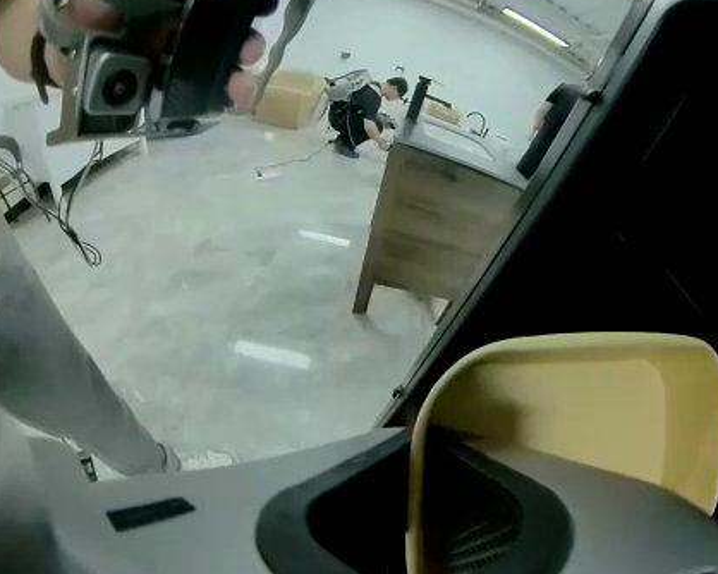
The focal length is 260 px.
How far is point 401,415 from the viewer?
1.254 feet

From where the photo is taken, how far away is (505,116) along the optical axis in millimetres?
4100

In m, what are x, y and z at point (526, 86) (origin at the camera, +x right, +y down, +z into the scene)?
(2.900, -3.933, 3.579)

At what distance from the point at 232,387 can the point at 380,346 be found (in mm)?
616

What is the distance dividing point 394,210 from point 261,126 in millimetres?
3319

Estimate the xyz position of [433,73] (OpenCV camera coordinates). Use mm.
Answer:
(1216, -4259, 4202)

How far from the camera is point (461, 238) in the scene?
863 millimetres

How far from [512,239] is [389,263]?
0.84m

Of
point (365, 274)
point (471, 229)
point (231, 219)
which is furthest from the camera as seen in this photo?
point (231, 219)

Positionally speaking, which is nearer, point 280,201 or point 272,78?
point 280,201

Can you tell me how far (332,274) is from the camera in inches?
56.23

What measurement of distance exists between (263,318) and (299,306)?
17.1 centimetres

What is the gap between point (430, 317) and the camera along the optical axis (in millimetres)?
1311

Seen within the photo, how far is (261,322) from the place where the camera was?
1.14 metres

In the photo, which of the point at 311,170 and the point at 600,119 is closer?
the point at 600,119

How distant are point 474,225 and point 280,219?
50.87 inches

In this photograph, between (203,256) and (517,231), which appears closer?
(517,231)

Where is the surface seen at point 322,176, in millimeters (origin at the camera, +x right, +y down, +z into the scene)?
(-358, -992, 2319)

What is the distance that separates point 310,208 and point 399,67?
15.251ft

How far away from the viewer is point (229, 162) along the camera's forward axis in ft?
7.35

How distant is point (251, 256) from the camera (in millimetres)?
1419

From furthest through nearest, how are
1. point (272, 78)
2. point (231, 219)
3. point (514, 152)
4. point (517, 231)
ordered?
point (514, 152) > point (272, 78) > point (231, 219) > point (517, 231)

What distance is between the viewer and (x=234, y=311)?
115.4 centimetres
